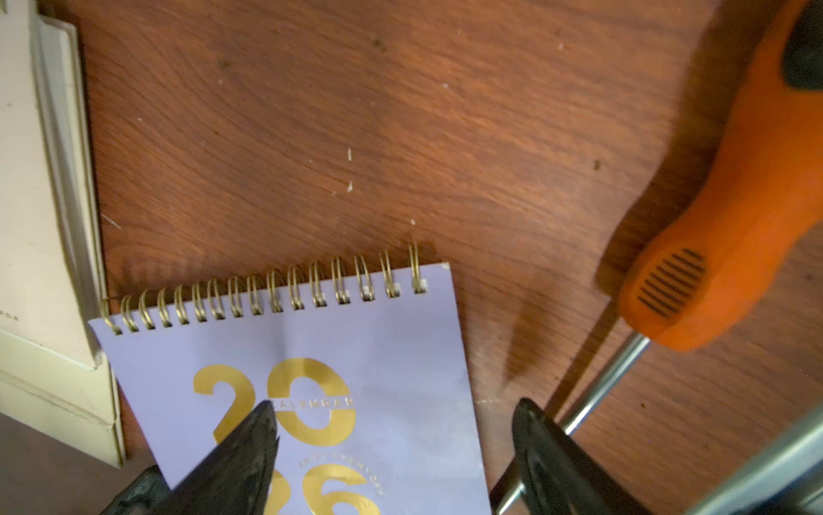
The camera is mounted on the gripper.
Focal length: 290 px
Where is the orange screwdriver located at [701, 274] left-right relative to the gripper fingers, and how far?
Right by 68 millimeters.
